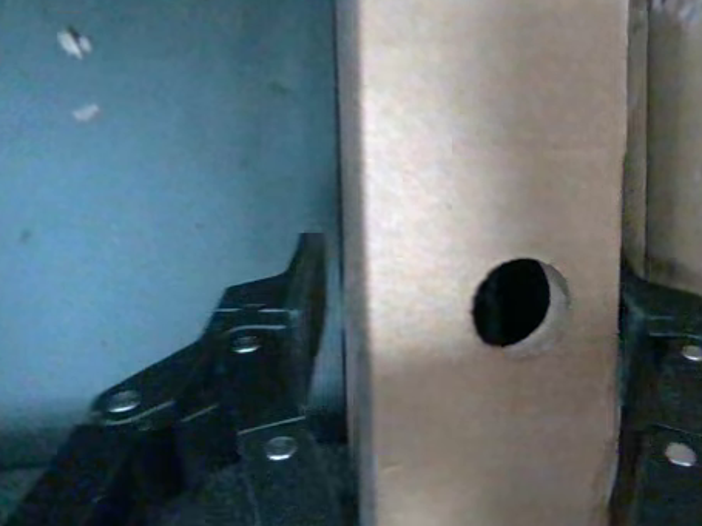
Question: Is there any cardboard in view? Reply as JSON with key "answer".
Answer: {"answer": "yes"}

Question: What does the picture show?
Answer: A blurry close-up shows black gripper fingers on either side of a brown cardboard piece with a round hole, with a blue-grey surface to the left and more cardboard at the right edge.

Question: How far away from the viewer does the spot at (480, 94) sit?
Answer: around 114 millimeters

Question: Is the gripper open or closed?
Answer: The gripper is open, with its fingers spread apart.

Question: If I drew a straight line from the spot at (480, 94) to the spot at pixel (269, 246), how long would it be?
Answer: around 158 millimeters

